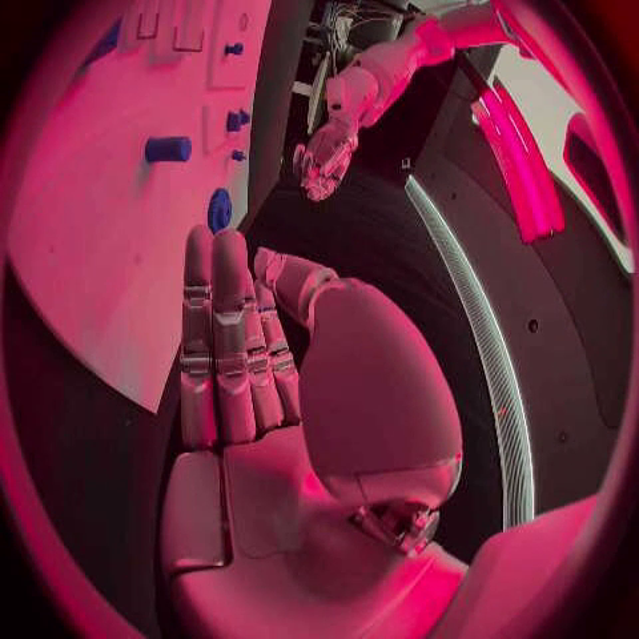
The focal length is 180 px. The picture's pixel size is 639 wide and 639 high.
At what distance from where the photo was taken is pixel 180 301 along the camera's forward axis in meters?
0.200

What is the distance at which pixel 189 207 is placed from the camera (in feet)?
0.563

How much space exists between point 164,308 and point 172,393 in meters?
0.119

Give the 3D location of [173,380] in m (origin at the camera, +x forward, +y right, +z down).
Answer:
(0.212, -0.211, 0.072)

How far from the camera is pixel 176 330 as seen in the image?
7.87 inches

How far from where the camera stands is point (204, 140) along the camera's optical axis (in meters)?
0.152

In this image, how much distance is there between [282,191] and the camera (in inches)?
46.64

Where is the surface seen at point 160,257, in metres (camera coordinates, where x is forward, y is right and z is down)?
(0.141, -0.162, -0.052)

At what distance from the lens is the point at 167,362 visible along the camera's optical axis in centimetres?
18.4

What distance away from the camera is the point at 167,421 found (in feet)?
0.656

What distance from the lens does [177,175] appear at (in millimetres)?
131

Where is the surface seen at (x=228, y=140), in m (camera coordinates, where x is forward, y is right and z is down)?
(0.206, -0.136, -0.224)

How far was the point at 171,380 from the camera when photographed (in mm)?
205
